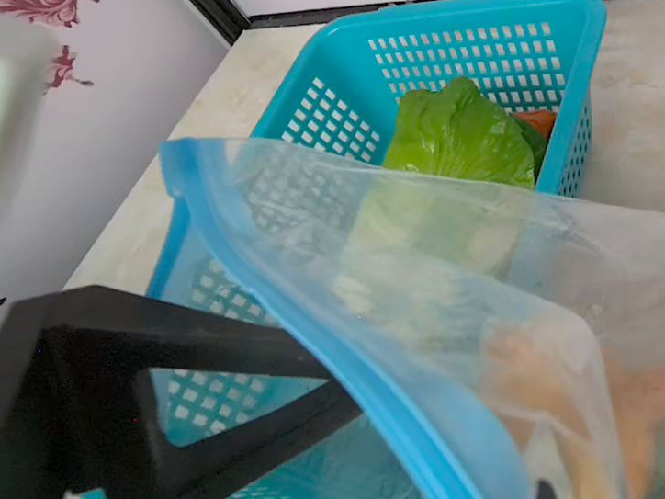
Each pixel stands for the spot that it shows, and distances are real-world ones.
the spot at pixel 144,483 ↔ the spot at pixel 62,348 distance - 4.0 cm
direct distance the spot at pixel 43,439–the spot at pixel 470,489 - 11.7 cm
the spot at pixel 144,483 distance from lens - 18.7 cm
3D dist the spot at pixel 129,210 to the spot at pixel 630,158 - 54.5 cm
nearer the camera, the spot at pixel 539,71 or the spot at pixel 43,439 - the spot at pixel 43,439
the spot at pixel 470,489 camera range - 7.5 cm
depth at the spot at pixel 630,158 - 40.3 cm
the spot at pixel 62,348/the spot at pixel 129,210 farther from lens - the spot at pixel 129,210
